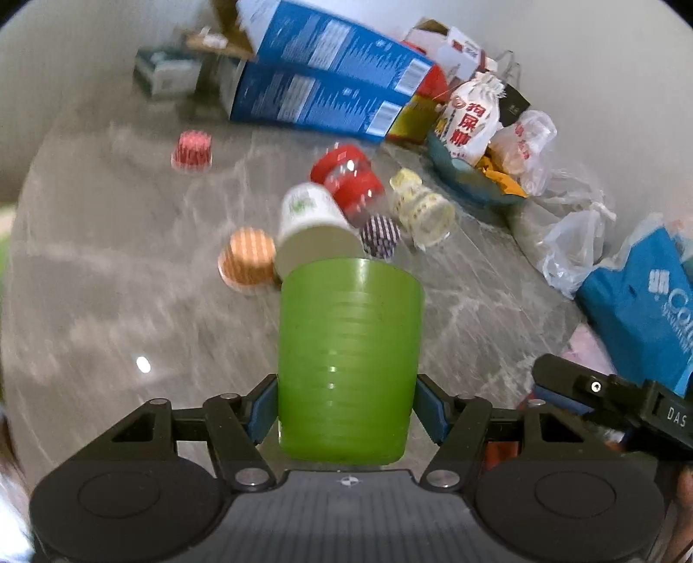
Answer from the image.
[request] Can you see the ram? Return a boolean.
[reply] False
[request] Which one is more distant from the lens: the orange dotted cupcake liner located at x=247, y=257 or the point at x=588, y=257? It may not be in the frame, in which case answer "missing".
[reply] The point at x=588, y=257.
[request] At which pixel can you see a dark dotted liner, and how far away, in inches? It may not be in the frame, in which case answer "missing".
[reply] x=381, y=236, 12.8 inches
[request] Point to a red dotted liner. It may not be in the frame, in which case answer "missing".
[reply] x=192, y=148
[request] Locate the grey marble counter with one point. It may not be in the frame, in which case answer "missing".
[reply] x=108, y=303
